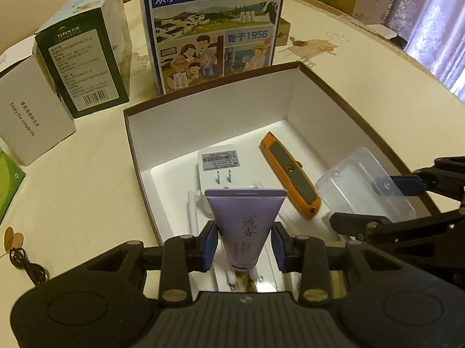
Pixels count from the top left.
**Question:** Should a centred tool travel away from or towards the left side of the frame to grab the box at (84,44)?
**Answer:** towards

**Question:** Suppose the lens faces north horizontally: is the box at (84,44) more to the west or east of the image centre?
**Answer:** west

